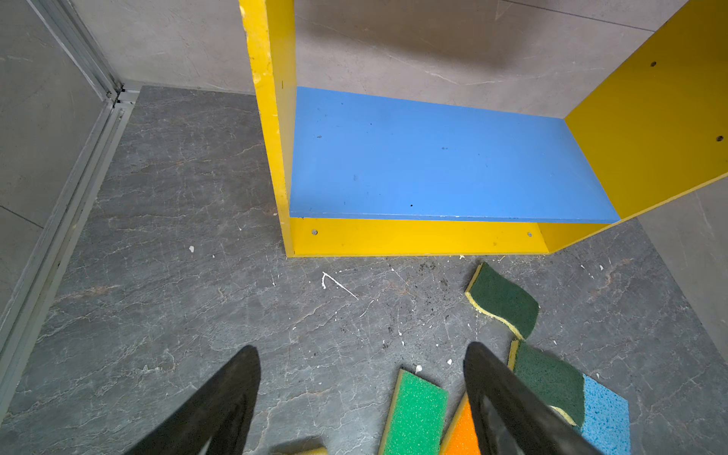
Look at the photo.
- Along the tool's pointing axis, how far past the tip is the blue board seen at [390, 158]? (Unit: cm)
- Around 28.7 centimeters
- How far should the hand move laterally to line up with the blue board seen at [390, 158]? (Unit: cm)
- 4.2 centimeters right
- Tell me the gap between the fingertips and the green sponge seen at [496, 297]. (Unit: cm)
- Around 40.4 centimeters
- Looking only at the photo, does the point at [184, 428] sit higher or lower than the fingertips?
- Lower
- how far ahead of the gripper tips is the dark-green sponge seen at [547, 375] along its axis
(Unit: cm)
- Around 17.8 centimeters
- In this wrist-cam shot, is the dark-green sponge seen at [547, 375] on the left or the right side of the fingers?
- Right
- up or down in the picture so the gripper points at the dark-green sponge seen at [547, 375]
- Down
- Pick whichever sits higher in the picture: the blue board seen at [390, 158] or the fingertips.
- The blue board seen at [390, 158]
